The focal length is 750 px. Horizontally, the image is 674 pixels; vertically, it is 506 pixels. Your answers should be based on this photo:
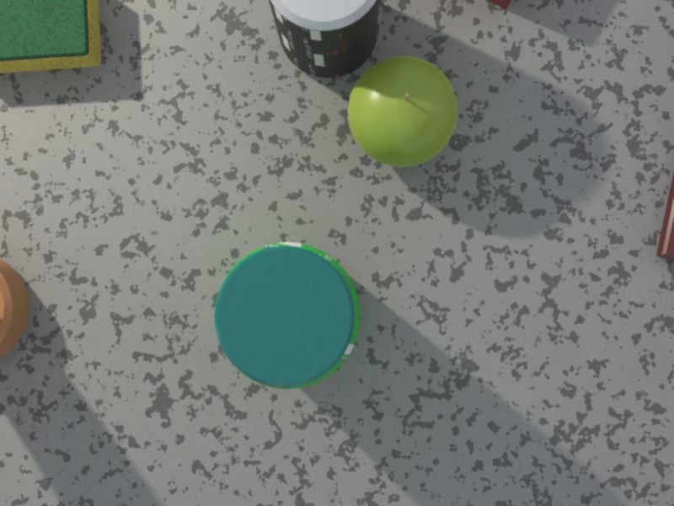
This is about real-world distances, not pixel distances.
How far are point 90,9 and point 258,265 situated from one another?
265 millimetres

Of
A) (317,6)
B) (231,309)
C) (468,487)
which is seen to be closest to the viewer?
(231,309)

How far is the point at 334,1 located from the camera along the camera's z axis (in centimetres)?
45.0

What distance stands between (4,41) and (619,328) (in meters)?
0.49

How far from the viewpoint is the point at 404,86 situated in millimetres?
488

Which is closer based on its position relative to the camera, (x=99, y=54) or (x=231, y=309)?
(x=231, y=309)

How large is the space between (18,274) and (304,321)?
0.26 m

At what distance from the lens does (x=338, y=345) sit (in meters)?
0.41

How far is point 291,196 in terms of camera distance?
55.5 cm

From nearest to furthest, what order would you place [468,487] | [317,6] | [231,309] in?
[231,309]
[317,6]
[468,487]

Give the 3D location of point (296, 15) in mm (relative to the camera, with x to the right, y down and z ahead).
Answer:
(-25, -143, 451)

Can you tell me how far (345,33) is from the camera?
0.47m

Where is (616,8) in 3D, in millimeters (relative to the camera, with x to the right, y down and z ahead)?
(208, -182, 558)

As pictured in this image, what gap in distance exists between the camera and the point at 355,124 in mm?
507

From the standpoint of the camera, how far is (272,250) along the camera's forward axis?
0.41m

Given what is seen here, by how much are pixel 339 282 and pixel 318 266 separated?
1.4 cm

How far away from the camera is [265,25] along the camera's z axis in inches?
22.15

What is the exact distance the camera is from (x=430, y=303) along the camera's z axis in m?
0.55

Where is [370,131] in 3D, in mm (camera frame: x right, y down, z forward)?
(22, -81, 498)

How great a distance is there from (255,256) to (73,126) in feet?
0.78

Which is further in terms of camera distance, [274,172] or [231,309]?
[274,172]

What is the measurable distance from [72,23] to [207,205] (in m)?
0.16

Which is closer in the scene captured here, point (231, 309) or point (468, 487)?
point (231, 309)
